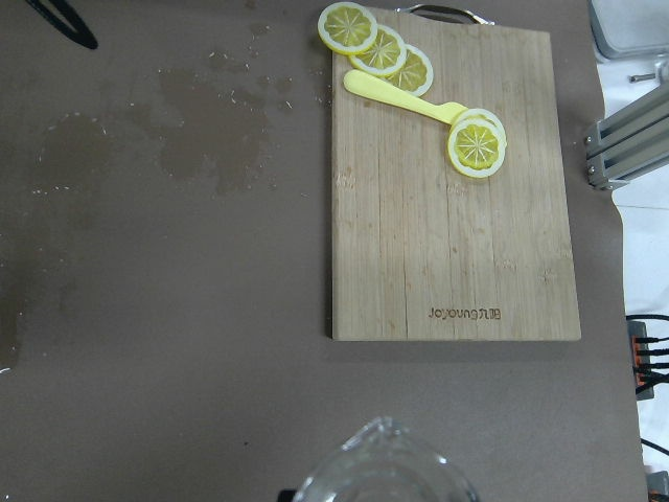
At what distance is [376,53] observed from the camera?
46.5cm

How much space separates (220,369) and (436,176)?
263 mm

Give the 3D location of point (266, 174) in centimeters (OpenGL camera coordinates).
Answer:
(-6.4, 6.9, -44.4)

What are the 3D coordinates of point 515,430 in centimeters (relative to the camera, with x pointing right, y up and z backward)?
(16.5, -16.6, -44.4)

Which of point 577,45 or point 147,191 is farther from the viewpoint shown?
point 577,45

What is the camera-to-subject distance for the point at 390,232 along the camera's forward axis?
1.445ft

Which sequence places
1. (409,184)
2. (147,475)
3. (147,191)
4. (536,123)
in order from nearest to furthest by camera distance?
(147,475) < (147,191) < (409,184) < (536,123)

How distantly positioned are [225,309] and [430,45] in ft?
1.077

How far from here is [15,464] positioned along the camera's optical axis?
35.8 cm

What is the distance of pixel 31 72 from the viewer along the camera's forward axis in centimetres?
41.9

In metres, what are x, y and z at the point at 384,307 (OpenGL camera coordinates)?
(0.043, -0.052, -0.425)

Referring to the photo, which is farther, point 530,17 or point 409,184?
point 530,17

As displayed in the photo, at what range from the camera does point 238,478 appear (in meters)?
0.388

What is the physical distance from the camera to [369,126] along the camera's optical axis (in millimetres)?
457

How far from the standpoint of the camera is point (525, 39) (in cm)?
51.5

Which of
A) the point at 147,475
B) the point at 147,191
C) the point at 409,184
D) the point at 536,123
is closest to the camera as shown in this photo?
the point at 147,475

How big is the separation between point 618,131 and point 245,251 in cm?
38.0

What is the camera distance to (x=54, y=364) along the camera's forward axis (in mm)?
377

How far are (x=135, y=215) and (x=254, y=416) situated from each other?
0.647ft

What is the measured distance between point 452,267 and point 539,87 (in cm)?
22.3

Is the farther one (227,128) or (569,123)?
(569,123)

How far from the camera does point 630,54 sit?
2.165 ft

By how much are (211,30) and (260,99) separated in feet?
0.271
